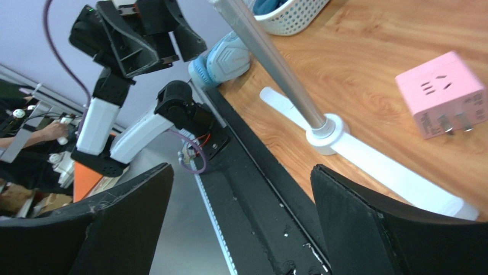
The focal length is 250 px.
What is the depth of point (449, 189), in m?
0.251
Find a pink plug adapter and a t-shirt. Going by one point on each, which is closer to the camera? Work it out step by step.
Pink plug adapter: at (443, 91), depth ≈ 24.2 cm
T-shirt: at (29, 172), depth ≈ 123.5 cm
Depths: 24.2 < 123.5
Answer: pink plug adapter
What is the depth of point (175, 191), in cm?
58.1
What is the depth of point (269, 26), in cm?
56.0
